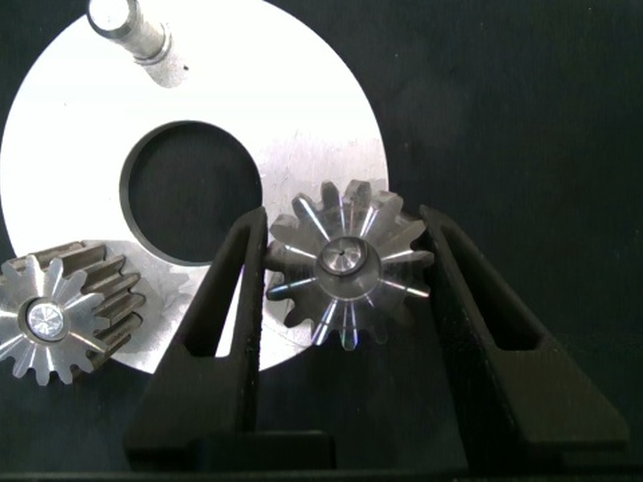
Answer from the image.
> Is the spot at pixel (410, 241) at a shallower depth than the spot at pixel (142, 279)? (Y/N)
Y.
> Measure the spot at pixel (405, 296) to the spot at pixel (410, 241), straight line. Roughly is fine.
Approximately 13mm.
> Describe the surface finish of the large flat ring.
It is smooth, bright metal with some duller smudges near its lower edge.
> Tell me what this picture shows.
A black two-fingered gripper holds a metal gear above a round metal plate that has a central hole, an upright pin and another gear near its edge, all on a dark surface.
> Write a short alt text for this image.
Black gripper fingers holding a metal gear over a silver ring-shaped plate.
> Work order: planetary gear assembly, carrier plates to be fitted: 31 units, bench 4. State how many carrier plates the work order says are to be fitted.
31 units
